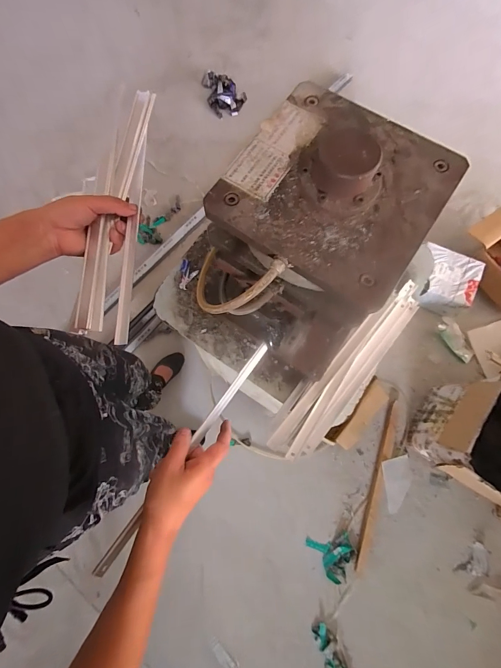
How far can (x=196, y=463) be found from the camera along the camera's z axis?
0.394 meters

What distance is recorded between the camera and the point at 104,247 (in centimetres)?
42.3

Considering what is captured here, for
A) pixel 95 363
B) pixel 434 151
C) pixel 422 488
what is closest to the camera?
pixel 434 151

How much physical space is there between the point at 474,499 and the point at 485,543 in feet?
0.535

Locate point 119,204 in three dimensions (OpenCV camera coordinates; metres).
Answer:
(-0.172, -0.170, 0.409)

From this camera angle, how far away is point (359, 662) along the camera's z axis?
1224 millimetres

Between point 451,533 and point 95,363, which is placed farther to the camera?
point 451,533

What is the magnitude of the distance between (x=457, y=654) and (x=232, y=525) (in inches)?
36.99

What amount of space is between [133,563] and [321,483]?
1214 millimetres

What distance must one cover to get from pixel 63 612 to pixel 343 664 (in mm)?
1023

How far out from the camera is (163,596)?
1301mm

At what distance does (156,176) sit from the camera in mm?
1740

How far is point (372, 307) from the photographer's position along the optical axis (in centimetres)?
33.5

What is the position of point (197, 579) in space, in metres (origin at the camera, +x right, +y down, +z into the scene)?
(-0.222, 1.007, 1.338)

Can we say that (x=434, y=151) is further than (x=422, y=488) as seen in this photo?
No

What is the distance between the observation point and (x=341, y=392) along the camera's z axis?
569 millimetres

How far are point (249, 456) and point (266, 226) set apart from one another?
1.357 m

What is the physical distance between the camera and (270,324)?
0.547 meters

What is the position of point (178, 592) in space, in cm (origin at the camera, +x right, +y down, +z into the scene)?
(-29.6, 104.2, 131.2)

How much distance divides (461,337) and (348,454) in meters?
0.729

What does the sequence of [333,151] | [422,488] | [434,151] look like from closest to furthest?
[333,151] → [434,151] → [422,488]

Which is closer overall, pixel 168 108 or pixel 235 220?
pixel 235 220

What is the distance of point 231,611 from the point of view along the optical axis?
128.3 cm
